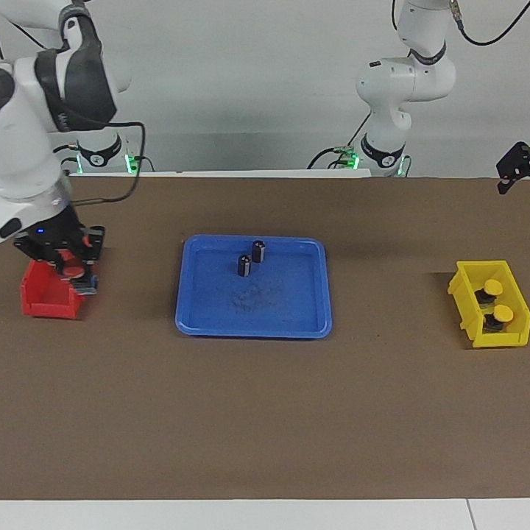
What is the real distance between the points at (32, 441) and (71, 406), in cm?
8.6
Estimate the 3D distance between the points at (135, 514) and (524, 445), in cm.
71.9
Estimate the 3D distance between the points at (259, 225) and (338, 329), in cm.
33.4
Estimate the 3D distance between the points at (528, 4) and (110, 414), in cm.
179.7
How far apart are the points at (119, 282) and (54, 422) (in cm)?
32.7
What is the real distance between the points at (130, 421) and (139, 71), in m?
1.282
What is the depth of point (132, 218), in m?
1.154
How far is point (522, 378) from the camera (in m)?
0.923
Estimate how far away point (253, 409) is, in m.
0.879
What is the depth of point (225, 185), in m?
1.225
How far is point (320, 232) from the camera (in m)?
1.136
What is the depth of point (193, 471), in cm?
80.9
